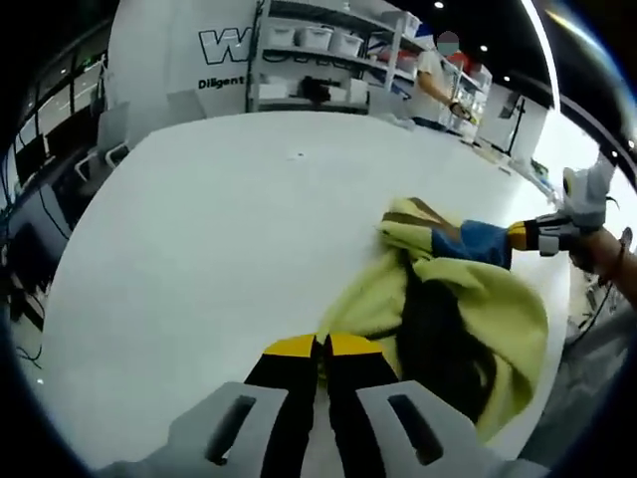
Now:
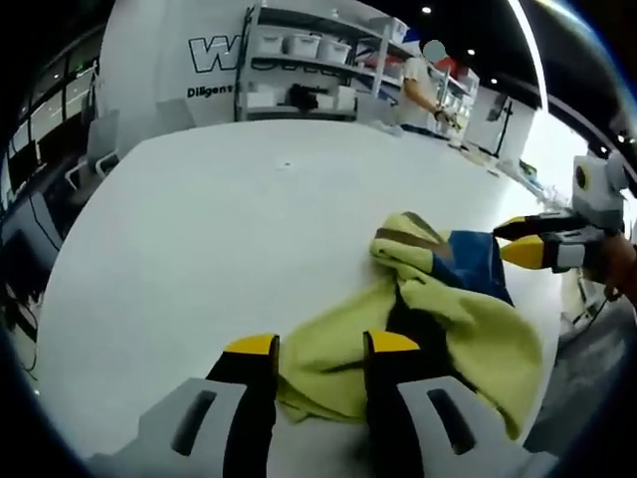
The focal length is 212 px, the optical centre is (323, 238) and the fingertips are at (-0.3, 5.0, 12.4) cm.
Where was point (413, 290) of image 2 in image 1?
[424, 265]
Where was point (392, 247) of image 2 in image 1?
[393, 227]
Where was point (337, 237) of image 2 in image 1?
[347, 223]
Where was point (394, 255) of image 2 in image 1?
[398, 236]
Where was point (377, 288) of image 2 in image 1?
[388, 266]
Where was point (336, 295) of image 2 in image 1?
[346, 278]
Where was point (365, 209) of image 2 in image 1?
[375, 198]
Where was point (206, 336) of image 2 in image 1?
[220, 325]
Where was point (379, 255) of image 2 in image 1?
[385, 236]
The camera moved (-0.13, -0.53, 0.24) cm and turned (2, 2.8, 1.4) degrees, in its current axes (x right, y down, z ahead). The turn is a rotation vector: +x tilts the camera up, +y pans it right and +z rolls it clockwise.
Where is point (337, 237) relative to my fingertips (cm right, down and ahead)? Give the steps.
In image 1: (347, 223)
Lens distortion: small
Corrected for the turn = (347, 223) rotated by (-2, -2.8, -1.4) degrees = (336, 230)
Shift in y = 230 − 237 = -7 px, too small to triangulate
Estimated depth ≈ 25.5 cm
Right of the camera = (x − centre x) × depth / focal length = (337 − 323) × 25.5 / 212 = 1.7 cm
Down from the camera = (y − centre y) × depth / focal length = (237 − 238) × 25.5 / 212 = -0.1 cm
Offset = (right, down, depth) − fingertips = (1.7, -0.1, 25.5) − (-0.3, 5.0, 12.4) = (2.0, -5.1, 13.1) cm
Between the fingers? no
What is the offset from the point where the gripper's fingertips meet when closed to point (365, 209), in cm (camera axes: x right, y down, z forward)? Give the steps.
In image 1: (375, 198)
Lens distortion: small
Corrected for the turn = (375, 198) rotated by (-2, -2.8, -1.4) degrees = (363, 205)
Shift in y = 205 − 209 = -4 px, too small to triangulate
Estimated depth ≈ 31.7 cm
Right of the camera ≈ 6.5 cm
Down from the camera ≈ -4.5 cm
Offset = (right, down, depth) − fingertips = (6.5, -4.5, 31.7) − (-0.3, 5.0, 12.4) = (6.8, -9.5, 19.3) cm
Between the fingers? no
